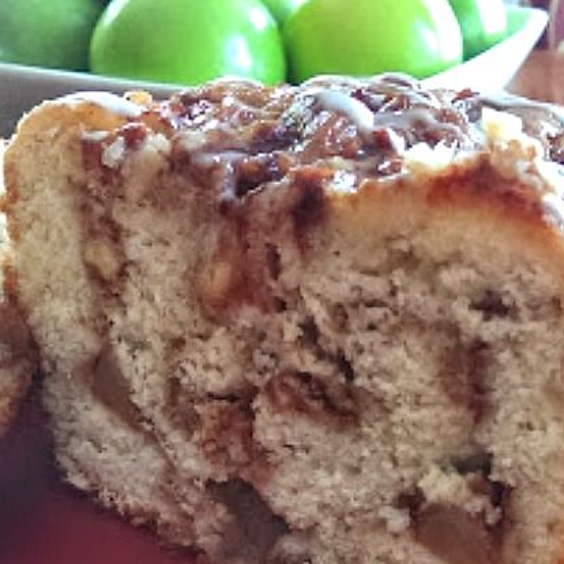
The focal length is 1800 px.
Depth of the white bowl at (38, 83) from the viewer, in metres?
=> 0.733
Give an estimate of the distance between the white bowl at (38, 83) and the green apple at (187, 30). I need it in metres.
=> 0.068
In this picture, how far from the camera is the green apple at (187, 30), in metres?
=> 0.710
